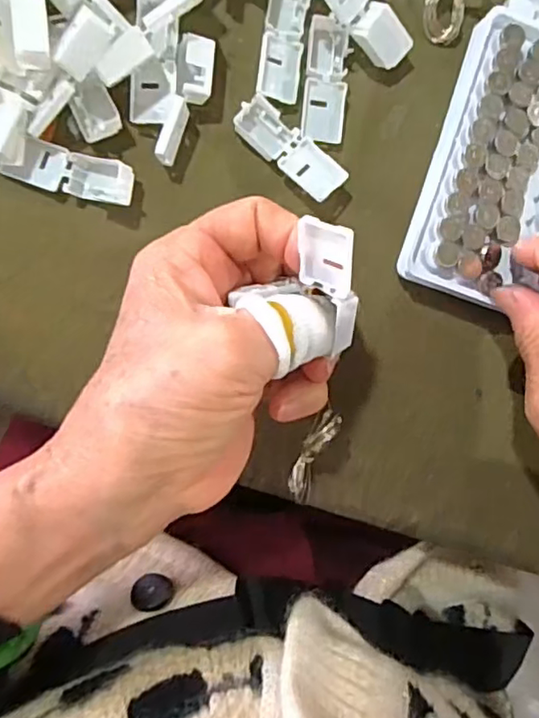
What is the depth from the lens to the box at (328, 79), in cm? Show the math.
Edges: (330, 16), (319, 144)
Physical span across the view ≈ 6.0 cm
Span in pixels = √((330 − 319)² + (144 − 16)²) = 128 px
Focal length ≈ 600 px
Distance = focal length × physical span ÷ span in pixels = 600 × 6.0 ÷ 128 = 28.1 cm
